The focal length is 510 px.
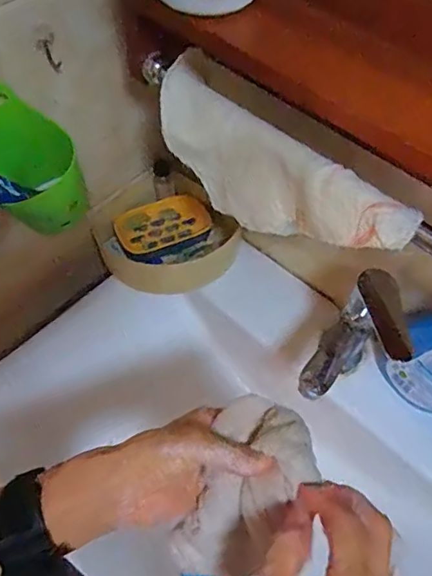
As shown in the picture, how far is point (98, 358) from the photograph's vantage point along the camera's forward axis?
0.663m

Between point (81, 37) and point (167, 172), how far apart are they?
0.268 metres

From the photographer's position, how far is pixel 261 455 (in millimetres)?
358

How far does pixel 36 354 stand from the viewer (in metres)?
0.639

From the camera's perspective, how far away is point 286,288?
695mm

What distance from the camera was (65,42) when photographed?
468 millimetres

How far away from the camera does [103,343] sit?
0.666 meters

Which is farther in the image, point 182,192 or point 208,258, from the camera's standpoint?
point 182,192

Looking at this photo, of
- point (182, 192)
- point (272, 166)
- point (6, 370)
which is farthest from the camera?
point (182, 192)

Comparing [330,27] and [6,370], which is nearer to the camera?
[330,27]

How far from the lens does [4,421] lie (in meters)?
0.617

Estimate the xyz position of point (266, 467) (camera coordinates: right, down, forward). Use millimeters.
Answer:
(35, 122, 357)

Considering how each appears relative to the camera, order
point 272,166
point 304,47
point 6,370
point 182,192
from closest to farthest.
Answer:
1. point 304,47
2. point 272,166
3. point 6,370
4. point 182,192

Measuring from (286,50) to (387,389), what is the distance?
17.21 inches

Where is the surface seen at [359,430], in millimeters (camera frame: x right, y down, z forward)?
(183, 179, 658)

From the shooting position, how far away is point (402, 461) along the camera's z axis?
63.2 cm

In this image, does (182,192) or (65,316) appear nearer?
(65,316)

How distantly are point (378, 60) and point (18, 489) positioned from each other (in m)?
0.413

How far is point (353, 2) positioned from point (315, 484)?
35.4 cm

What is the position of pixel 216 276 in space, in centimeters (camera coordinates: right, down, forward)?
(0.0, -1.7, 67.7)

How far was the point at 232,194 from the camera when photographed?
0.506 meters

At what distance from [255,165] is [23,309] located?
38.0 centimetres

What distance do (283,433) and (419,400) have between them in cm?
28.8
